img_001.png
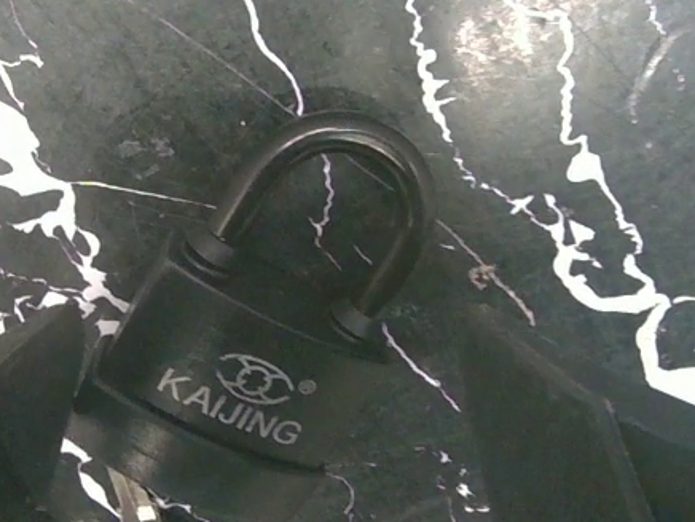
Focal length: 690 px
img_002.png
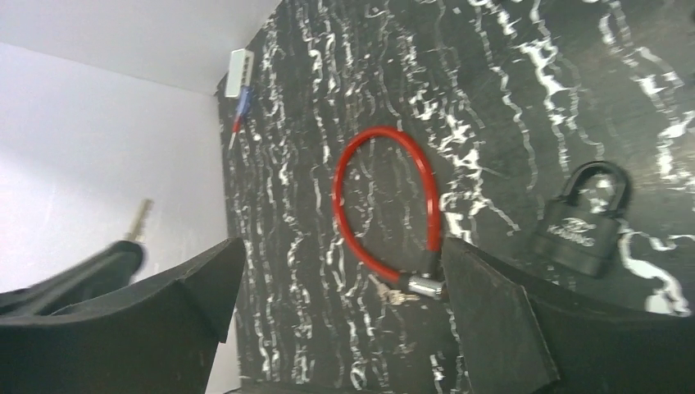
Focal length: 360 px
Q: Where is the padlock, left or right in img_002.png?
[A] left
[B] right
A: B
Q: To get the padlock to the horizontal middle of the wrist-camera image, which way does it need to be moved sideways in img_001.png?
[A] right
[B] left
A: A
